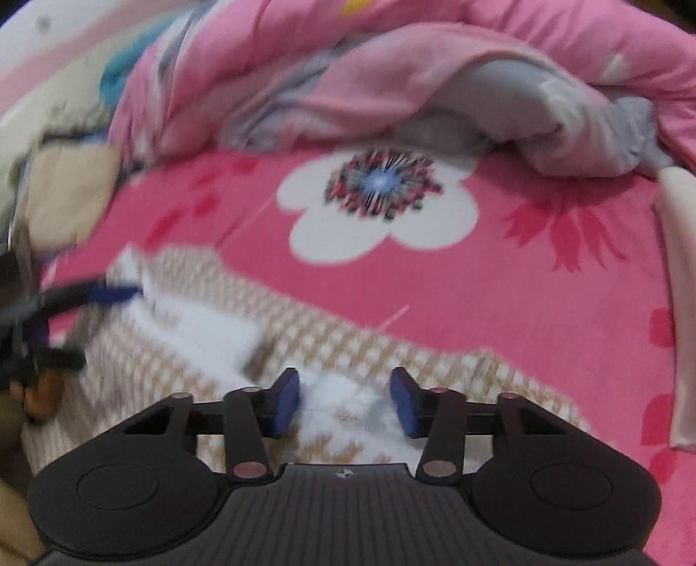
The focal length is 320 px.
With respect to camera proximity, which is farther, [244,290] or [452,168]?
[452,168]

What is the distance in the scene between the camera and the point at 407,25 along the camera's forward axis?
282mm

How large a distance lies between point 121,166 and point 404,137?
1.888ft

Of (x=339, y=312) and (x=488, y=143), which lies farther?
(x=488, y=143)

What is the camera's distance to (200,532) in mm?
37

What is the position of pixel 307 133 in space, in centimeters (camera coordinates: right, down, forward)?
(-5.1, -22.0, 39.6)

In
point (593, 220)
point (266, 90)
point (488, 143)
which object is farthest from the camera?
point (266, 90)

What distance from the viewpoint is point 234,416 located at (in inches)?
3.00

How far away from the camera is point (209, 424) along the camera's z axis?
79 millimetres

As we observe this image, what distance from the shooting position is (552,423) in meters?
0.068

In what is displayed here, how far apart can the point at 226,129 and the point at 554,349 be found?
541 millimetres

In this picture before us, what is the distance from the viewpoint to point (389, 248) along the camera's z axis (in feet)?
0.957

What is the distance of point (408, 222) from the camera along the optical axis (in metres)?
0.307

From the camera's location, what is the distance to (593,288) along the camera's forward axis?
223mm

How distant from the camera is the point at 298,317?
0.708 feet

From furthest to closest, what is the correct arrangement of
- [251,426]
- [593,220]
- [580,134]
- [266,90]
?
[266,90] → [593,220] → [580,134] → [251,426]

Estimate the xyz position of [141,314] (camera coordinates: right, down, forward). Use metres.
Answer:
(-0.149, 0.012, 0.204)

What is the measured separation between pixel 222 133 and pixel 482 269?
1.527 ft

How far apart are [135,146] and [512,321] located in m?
0.686

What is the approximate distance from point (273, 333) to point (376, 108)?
285 millimetres

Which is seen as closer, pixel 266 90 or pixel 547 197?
pixel 547 197

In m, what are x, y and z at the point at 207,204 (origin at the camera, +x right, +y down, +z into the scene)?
(-0.190, -0.129, 0.408)

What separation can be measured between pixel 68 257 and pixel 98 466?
0.614 m
